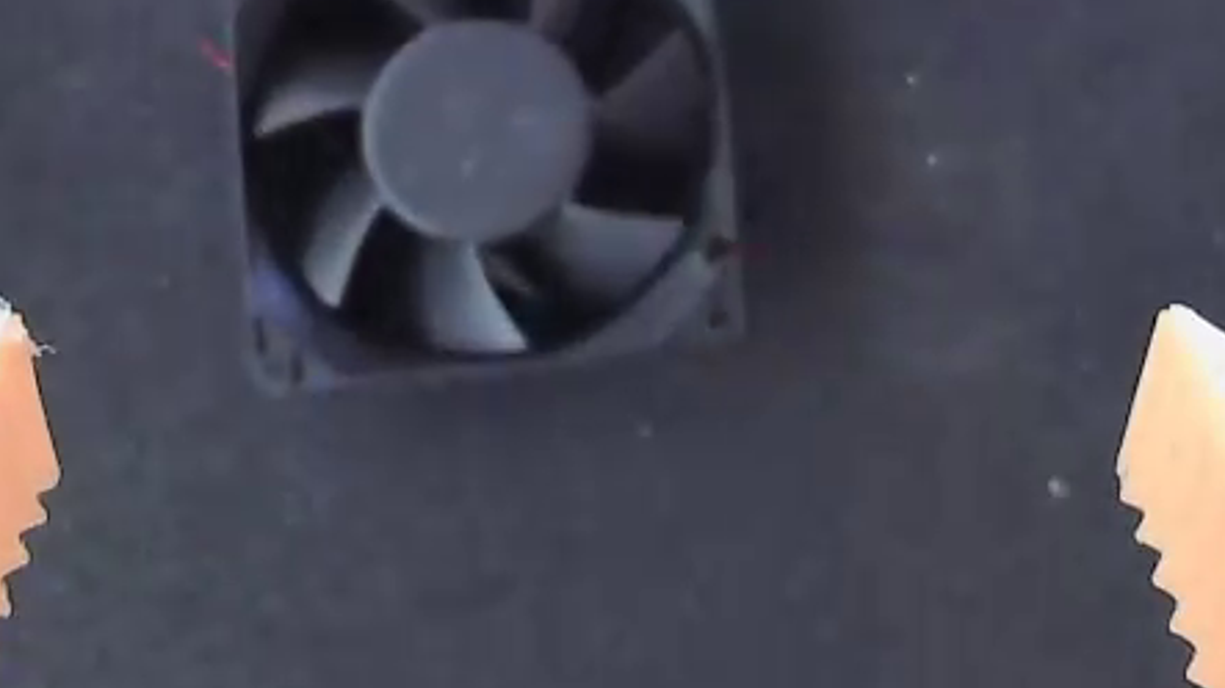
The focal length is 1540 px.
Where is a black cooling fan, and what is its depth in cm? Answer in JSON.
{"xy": [485, 122], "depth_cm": 29.1}
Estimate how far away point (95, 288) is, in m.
0.316
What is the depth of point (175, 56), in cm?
32.3
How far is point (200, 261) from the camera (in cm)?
31.8
